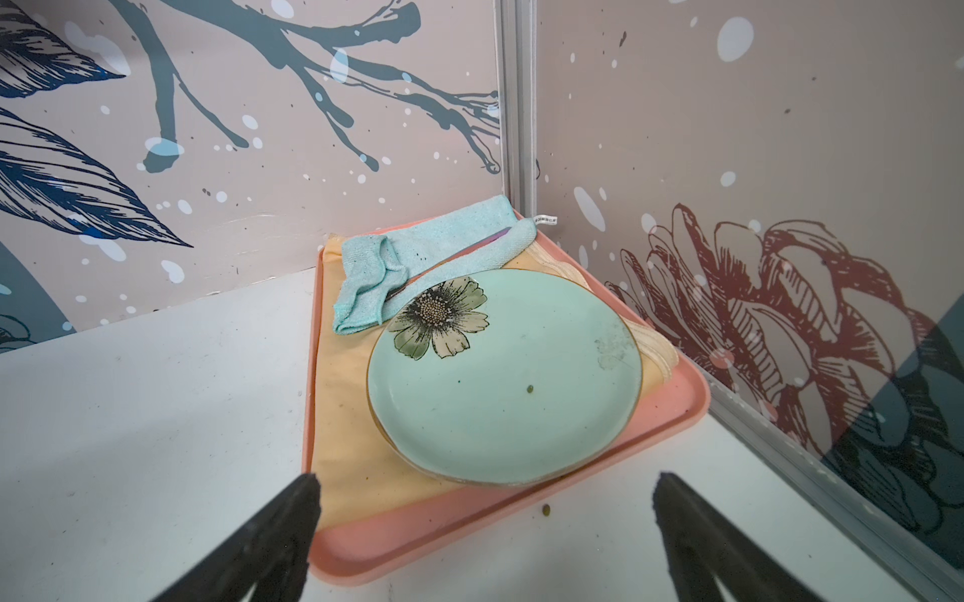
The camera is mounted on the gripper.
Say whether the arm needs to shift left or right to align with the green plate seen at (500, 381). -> right
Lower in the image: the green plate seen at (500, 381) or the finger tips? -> the finger tips
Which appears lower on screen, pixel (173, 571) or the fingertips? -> pixel (173, 571)
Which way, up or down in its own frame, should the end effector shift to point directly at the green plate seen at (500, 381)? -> down
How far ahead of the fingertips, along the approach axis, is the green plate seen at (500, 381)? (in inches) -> about 5.2 inches
